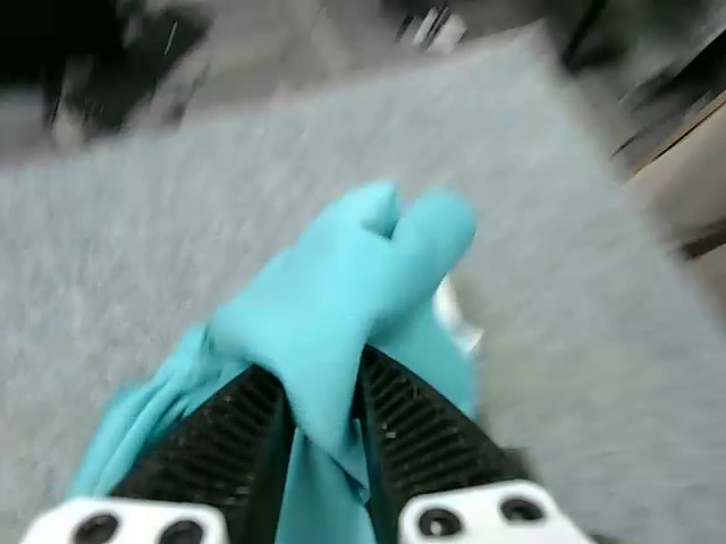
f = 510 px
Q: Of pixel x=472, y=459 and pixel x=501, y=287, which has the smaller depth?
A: Pixel x=472, y=459
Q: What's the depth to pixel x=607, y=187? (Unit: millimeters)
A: Around 425 mm
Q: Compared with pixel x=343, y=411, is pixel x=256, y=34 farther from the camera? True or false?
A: True
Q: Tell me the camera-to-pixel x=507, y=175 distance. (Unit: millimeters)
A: Around 420 mm
